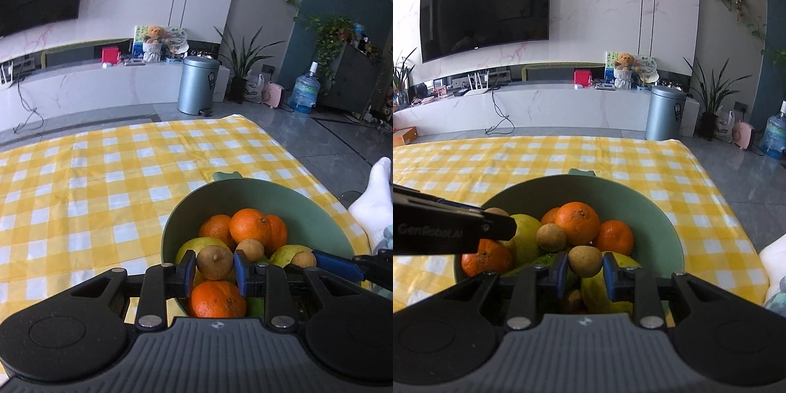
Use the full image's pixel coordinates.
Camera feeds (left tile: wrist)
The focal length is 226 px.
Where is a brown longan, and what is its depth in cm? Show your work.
Position in the image: (215, 261)
Endpoints: (215, 244), (215, 280)
Apparent span = 280 - 244 = 36 px
Physical span ≈ 2.5 cm
Depth = focal length · physical span / apparent span = 226 · 2.5 / 36 = 15.7 cm
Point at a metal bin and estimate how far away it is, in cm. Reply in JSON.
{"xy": [198, 85], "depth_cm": 133.5}
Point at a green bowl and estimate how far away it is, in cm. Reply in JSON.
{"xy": [248, 185], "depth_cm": 25.5}
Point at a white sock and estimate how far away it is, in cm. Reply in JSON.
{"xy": [373, 199], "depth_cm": 36.3}
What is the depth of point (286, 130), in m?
1.646
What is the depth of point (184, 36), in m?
1.384
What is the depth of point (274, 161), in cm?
45.3
